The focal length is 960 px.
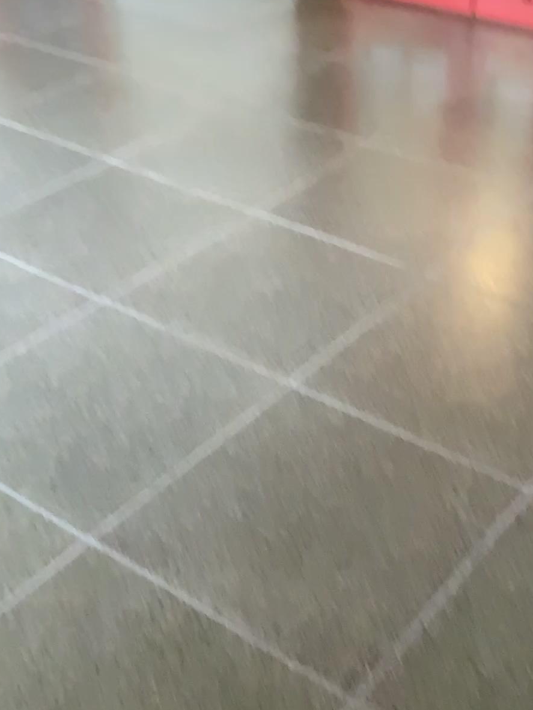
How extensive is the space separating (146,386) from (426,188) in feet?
4.74

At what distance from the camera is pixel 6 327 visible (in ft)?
8.85

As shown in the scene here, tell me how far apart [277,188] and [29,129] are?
1136mm

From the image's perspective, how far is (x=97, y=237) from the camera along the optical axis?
3136 mm

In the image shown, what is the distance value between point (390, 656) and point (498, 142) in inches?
99.5

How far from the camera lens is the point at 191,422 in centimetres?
233

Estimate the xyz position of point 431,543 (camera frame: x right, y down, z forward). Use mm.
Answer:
(342, 393, 1974)

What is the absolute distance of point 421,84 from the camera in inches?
167

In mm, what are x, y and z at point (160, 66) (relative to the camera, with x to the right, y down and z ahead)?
(-465, -1269, 4389)

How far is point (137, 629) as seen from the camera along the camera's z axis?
1.81 metres

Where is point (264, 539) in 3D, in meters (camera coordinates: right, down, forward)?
(-0.01, 0.39, 2.00)

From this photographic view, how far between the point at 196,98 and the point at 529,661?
9.80ft

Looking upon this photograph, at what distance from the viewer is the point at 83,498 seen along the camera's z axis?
2.13 m

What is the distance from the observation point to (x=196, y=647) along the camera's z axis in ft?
5.81

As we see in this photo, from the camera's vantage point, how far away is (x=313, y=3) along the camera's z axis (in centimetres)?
501

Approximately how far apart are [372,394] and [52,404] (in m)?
0.79

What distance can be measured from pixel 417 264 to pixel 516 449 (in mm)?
899

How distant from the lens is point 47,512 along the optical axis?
82.4 inches
